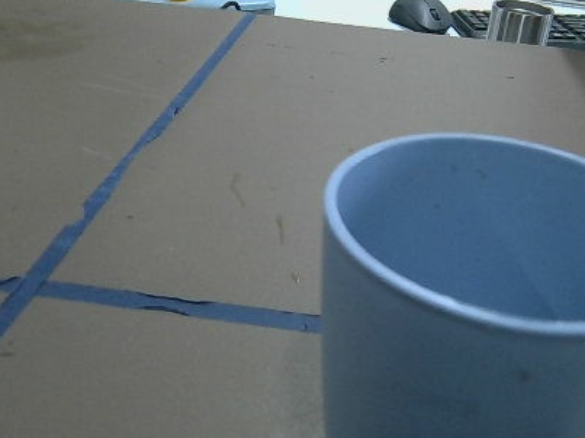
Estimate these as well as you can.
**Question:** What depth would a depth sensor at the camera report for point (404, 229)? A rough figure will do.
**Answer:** 0.18 meters

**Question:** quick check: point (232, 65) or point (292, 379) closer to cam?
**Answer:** Point (292, 379)

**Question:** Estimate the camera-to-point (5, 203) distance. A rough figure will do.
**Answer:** 0.33 meters

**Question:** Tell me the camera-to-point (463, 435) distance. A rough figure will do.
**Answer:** 0.13 meters

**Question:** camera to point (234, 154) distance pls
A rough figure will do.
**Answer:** 0.39 meters

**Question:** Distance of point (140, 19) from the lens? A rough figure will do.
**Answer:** 0.58 meters

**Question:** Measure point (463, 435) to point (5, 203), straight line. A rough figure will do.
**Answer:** 0.27 meters

